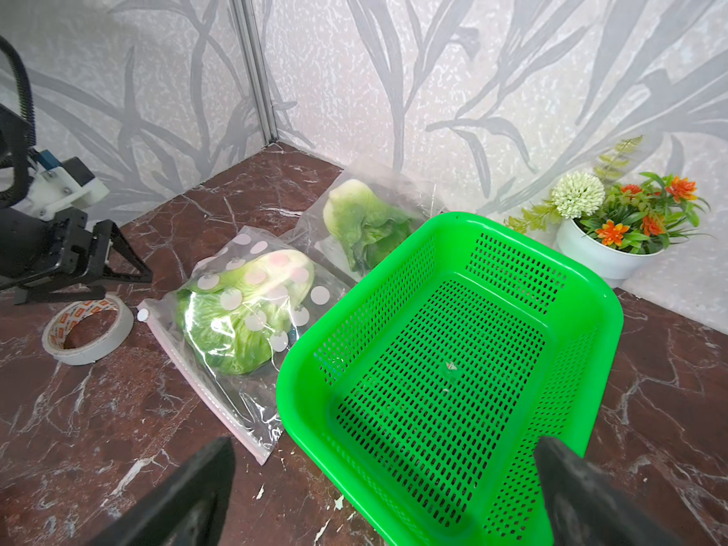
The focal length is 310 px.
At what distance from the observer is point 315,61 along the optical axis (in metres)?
0.658

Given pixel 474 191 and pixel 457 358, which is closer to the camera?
pixel 457 358

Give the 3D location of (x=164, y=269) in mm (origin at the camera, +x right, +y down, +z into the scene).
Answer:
(-332, -5, 533)

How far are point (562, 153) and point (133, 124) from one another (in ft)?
2.573

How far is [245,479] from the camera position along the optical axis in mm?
336

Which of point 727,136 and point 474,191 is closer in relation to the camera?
point 727,136

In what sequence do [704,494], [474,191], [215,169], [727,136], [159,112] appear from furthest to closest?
[215,169] → [159,112] → [474,191] → [727,136] → [704,494]

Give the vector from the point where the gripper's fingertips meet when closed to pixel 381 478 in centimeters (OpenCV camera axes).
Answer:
(1.4, 15.4, 23.3)

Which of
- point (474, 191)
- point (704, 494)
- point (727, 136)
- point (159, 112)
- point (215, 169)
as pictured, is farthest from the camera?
point (215, 169)

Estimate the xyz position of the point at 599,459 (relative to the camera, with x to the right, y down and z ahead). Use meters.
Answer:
(0.272, 0.200, 0.336)

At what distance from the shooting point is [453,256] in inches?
19.55

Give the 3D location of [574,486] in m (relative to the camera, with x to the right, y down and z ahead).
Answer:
(0.053, 0.049, 0.073)

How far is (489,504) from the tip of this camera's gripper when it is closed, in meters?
0.294

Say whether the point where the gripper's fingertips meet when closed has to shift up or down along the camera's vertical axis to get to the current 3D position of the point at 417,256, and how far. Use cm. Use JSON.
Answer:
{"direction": "up", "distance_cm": 7.4}

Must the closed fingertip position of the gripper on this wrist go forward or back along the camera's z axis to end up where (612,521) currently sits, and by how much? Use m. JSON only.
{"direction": "back", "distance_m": 0.034}

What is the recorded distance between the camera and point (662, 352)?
418 millimetres

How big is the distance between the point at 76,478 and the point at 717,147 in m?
0.832

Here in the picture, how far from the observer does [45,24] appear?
0.490 meters

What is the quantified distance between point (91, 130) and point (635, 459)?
94.5cm

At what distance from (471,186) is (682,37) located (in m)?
0.320

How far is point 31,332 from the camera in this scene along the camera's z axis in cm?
45.7

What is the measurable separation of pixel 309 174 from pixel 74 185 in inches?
16.75

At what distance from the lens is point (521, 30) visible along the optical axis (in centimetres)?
42.5

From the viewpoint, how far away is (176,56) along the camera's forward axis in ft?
2.078

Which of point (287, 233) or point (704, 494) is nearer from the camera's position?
point (704, 494)

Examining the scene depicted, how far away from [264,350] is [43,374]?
0.291m

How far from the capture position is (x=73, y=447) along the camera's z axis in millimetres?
361
